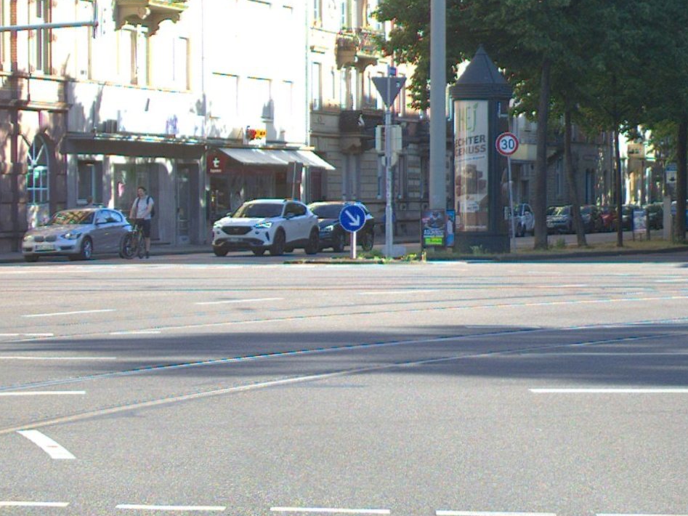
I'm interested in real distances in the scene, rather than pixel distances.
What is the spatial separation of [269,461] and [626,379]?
566cm

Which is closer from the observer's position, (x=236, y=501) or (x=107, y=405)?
(x=236, y=501)

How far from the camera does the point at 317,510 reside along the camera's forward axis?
10.9 metres

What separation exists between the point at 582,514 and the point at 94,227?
2187 inches

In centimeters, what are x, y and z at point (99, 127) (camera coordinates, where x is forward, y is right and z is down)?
(7743, -758, -402)

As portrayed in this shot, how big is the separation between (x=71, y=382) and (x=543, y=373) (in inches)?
137

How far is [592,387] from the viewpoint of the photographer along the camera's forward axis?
17355 mm

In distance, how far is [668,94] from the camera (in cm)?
7932

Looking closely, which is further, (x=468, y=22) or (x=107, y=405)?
(x=468, y=22)

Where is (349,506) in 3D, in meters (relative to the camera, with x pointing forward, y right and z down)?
(11.13, 0.03, 1.10)

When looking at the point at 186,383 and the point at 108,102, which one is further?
the point at 108,102

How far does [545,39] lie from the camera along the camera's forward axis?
69419 mm

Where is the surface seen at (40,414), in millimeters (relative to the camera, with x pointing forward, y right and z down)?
(15059, -1822, 934)

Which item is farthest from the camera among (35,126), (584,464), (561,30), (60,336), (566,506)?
(35,126)

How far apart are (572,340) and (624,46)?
46981mm

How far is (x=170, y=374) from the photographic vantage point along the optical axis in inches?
718

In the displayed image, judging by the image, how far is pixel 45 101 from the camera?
242 feet

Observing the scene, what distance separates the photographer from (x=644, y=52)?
68454 millimetres

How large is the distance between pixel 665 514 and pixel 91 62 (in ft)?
220

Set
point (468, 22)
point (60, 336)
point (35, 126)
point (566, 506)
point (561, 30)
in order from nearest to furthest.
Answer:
1. point (566, 506)
2. point (60, 336)
3. point (468, 22)
4. point (561, 30)
5. point (35, 126)

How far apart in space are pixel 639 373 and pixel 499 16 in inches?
1983

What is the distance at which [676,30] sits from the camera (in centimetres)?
6851

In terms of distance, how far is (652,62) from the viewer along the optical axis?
74.0 m
